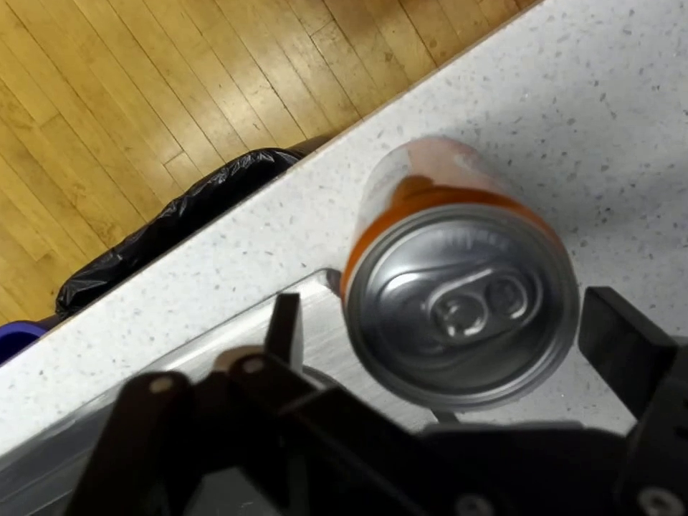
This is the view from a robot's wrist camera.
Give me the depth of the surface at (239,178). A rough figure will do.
59 centimeters
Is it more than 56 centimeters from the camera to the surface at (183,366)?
No
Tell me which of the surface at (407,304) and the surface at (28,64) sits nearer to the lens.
The surface at (407,304)
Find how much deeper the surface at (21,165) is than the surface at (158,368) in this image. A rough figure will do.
90 centimeters
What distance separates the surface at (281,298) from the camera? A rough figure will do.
15 centimeters
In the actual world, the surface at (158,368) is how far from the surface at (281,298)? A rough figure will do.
14 centimeters
